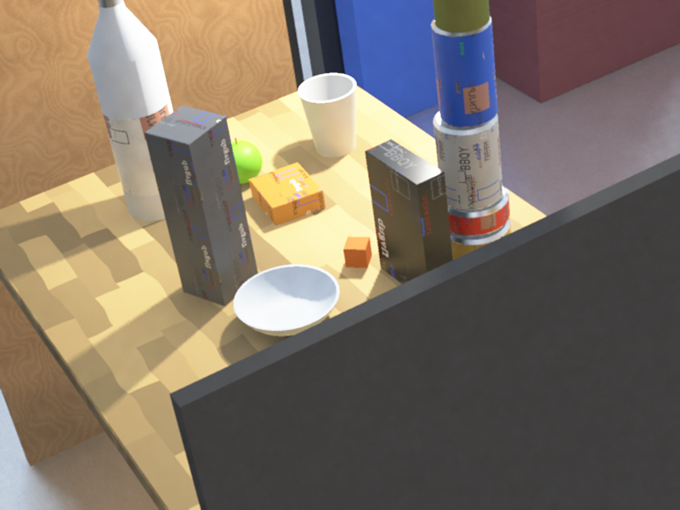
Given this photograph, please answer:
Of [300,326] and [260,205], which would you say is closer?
[300,326]

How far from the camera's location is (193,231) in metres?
1.538

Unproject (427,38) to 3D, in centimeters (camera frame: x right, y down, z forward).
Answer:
(20.1, -49.5, 303.8)

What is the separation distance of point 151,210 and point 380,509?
2.225 feet

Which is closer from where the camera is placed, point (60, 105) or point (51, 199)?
point (51, 199)

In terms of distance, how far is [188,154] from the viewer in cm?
146.3

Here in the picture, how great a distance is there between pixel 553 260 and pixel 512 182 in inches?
66.17

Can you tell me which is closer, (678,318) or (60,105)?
(678,318)

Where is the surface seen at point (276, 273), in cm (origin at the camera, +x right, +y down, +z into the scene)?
(-7.5, 2.2, 158.1)

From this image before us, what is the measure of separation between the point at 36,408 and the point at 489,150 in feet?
3.542

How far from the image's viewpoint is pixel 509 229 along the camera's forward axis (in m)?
1.591

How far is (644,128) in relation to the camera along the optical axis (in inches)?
115.85

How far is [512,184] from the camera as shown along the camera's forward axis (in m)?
2.828

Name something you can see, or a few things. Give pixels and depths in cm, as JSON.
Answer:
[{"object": "box", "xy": [408, 212], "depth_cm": 148.3}]

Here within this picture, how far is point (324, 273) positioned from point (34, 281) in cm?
38.7

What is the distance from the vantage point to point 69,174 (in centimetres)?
208.3

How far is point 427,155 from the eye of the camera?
71.05 inches

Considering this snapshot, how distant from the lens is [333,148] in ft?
5.969
